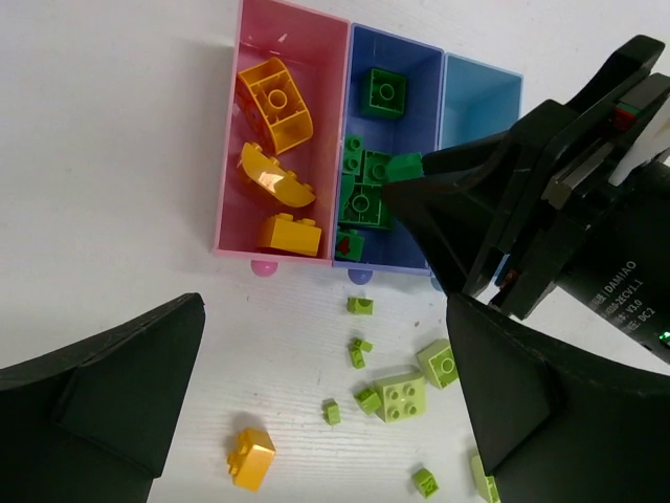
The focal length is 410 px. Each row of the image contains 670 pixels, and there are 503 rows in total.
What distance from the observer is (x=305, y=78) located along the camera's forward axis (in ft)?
1.091

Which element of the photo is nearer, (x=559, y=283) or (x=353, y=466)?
(x=559, y=283)

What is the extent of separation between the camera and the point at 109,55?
0.949 ft

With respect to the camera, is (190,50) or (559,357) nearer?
(559,357)

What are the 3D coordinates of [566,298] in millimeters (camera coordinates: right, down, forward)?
(245, 44, 436)

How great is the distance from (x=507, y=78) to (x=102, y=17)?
0.306m

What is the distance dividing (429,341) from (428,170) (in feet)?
0.636

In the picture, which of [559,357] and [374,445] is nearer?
[559,357]

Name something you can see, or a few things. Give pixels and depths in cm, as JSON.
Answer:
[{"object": "orange brick", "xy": [251, 458], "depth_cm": 29.2}]

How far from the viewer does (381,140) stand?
1.170 feet

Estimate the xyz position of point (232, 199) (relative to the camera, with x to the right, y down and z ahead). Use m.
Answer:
(-0.081, -0.044, 0.315)

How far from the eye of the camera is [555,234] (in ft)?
0.430

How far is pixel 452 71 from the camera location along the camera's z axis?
32.2 cm

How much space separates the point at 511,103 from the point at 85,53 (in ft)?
1.056

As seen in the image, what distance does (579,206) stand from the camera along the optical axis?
0.117 m

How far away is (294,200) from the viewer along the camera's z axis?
29.9 centimetres

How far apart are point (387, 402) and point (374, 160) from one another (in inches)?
7.99

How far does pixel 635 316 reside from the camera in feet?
0.451
